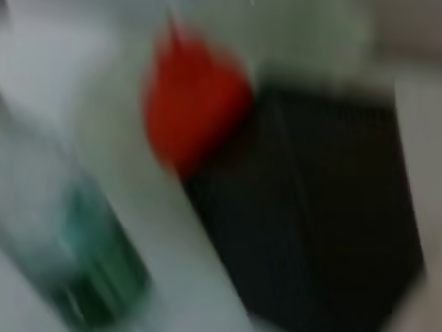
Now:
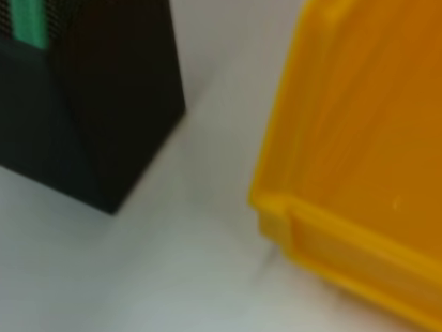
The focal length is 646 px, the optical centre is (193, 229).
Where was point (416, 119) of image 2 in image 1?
out of view
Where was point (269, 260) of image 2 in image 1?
out of view
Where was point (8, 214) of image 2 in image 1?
out of view
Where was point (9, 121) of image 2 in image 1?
[264, 278]
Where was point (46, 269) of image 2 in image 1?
out of view
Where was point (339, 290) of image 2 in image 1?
out of view
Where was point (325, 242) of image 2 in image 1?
out of view
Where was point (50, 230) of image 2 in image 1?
out of view
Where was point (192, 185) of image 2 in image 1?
out of view
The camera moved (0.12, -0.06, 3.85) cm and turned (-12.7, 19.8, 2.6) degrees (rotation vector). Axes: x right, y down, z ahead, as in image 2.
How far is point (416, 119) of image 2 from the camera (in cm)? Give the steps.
Same point in image 1: out of view, so can't triangulate
Depth by eye ≈ 30.7 cm
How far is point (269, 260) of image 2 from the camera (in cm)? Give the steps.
Same point in image 1: out of view, so can't triangulate
Depth by eye ≈ 28.2 cm
